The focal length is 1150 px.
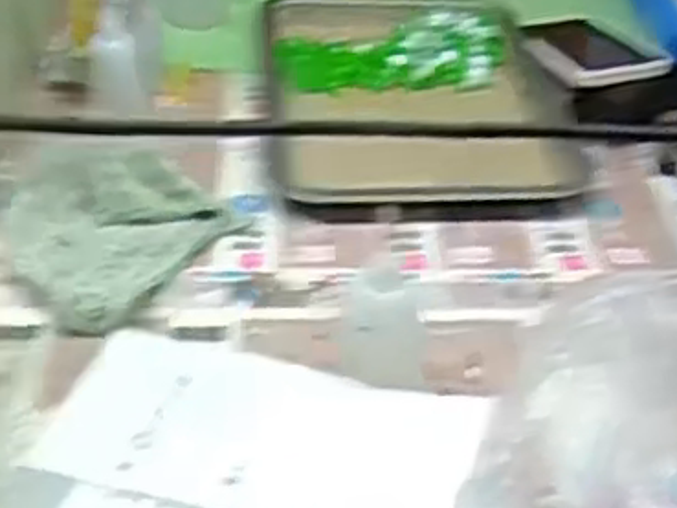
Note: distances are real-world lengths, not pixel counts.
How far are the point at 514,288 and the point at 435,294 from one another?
4.7 cm

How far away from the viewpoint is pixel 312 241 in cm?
65.9

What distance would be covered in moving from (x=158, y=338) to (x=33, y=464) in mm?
108

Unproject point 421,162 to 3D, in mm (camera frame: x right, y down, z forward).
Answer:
(53, -59, 735)

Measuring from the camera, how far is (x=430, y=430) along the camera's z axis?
1.761 ft

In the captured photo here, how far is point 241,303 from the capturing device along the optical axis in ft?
2.047

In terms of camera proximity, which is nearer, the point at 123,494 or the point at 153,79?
the point at 123,494

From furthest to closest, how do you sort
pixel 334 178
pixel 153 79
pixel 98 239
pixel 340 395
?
pixel 153 79, pixel 334 178, pixel 98 239, pixel 340 395

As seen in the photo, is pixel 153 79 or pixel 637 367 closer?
pixel 637 367

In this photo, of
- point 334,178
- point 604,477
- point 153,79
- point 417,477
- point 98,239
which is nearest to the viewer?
point 604,477

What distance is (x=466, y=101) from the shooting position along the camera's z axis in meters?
0.808

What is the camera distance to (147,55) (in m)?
0.796

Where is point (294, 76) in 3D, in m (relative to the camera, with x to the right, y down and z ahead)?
(-0.031, -0.126, 0.812)

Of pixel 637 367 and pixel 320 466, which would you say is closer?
pixel 637 367

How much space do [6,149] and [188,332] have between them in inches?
8.32

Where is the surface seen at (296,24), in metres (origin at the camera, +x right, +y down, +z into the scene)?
(-0.033, -0.181, 0.907)

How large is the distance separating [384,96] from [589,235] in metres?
0.193

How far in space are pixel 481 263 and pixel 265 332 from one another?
5.61 inches

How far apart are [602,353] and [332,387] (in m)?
0.156

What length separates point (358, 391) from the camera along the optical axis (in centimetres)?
56.5

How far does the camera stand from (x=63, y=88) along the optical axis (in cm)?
84.0

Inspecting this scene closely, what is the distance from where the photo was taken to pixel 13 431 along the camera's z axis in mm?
525

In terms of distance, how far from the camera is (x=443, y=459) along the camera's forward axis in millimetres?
518
